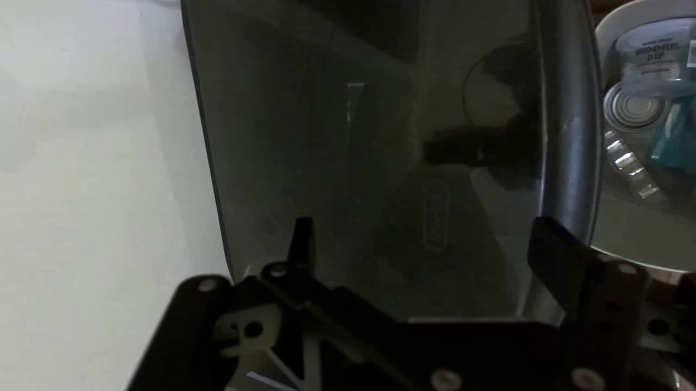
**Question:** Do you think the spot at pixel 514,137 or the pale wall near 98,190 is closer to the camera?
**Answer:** the spot at pixel 514,137

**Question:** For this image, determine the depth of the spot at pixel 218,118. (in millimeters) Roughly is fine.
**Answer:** about 323 millimetres

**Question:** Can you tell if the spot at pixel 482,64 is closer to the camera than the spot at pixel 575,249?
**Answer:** no

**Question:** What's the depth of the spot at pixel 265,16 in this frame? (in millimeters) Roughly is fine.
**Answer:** about 254 millimetres

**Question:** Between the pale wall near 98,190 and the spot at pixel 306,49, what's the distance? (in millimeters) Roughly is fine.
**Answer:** about 281 millimetres

